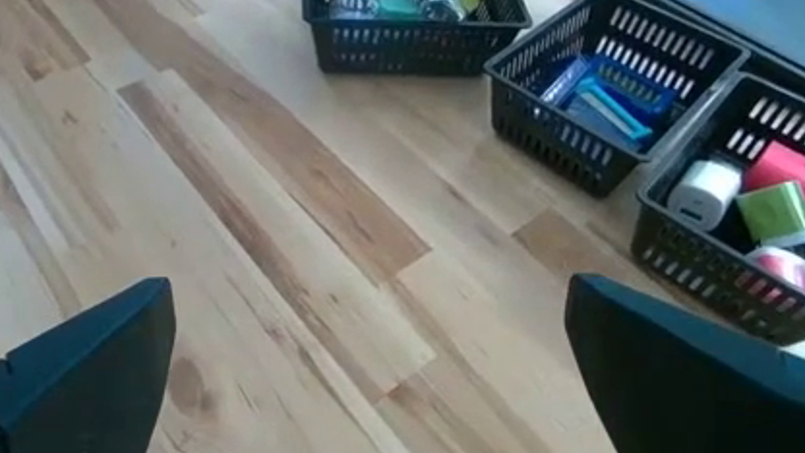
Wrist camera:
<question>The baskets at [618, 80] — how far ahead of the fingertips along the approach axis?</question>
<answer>354 millimetres along the approach axis.</answer>
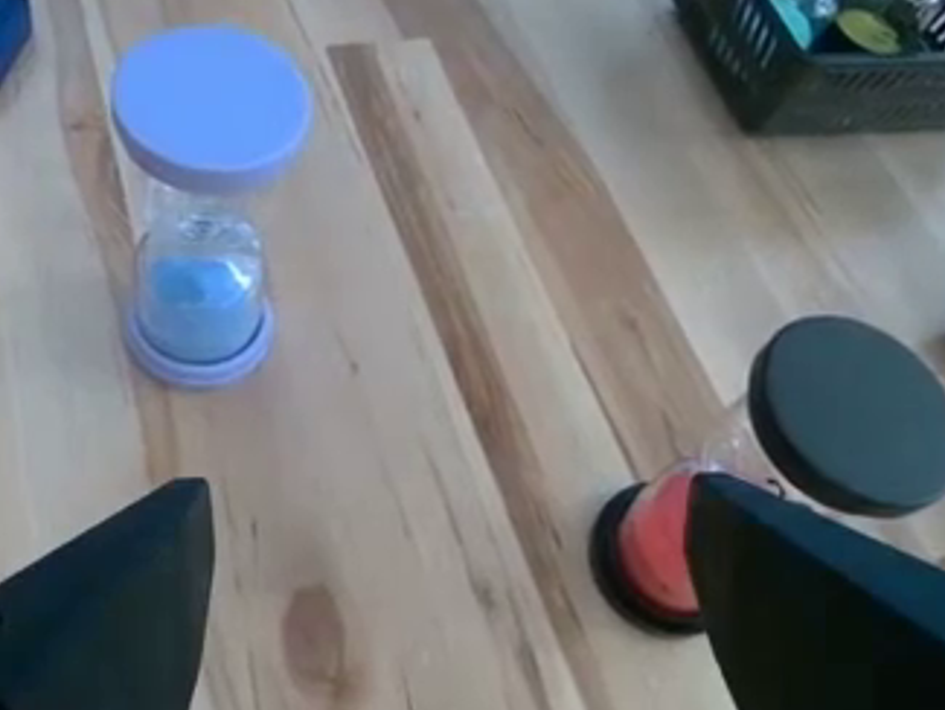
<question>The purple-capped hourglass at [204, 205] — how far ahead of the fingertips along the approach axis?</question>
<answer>127 millimetres along the approach axis.</answer>
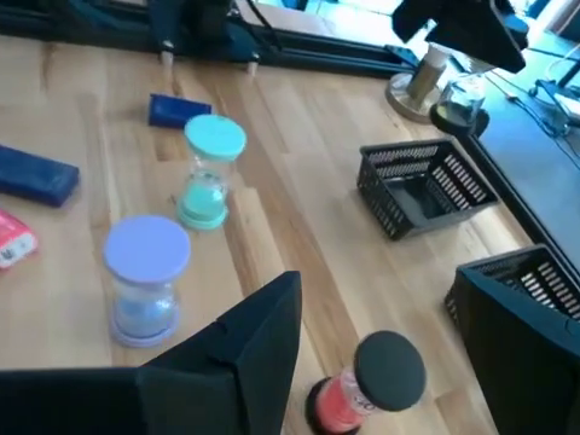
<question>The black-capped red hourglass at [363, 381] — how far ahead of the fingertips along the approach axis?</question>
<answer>78 millimetres along the approach axis.</answer>
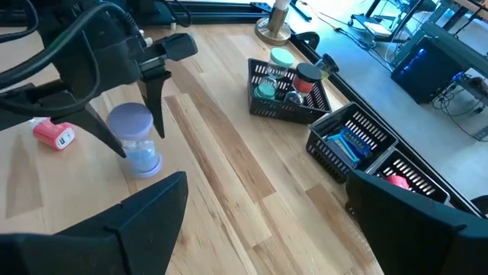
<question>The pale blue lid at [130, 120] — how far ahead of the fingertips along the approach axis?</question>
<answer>149 millimetres along the approach axis.</answer>
